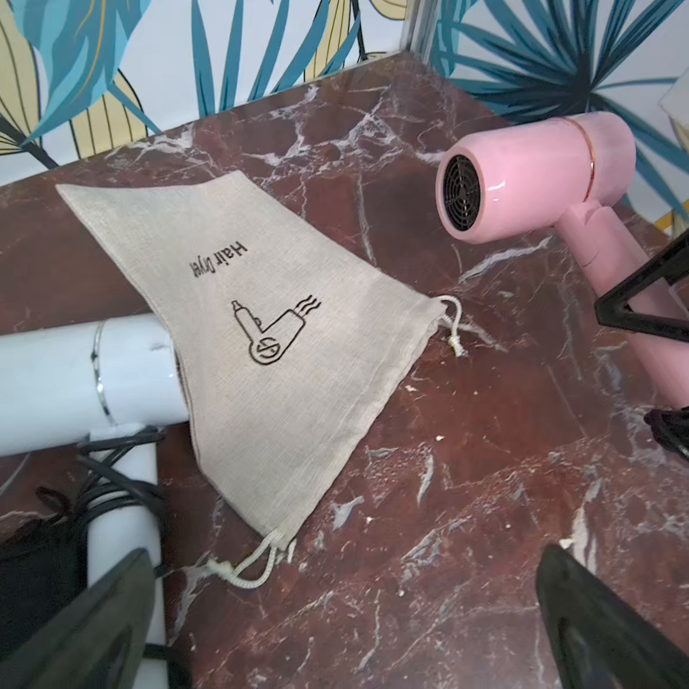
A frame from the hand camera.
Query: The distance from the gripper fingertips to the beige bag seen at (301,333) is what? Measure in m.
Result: 0.226 m
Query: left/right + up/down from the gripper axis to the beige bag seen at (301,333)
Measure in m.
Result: left by 0.035 m, down by 0.046 m
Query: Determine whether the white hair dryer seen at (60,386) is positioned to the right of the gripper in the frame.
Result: no
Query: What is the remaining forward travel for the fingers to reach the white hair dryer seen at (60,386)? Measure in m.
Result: 0.113 m
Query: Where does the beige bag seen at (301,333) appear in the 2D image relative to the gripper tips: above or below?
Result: above
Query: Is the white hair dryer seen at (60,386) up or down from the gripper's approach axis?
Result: down
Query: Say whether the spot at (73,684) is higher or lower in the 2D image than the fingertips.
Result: lower
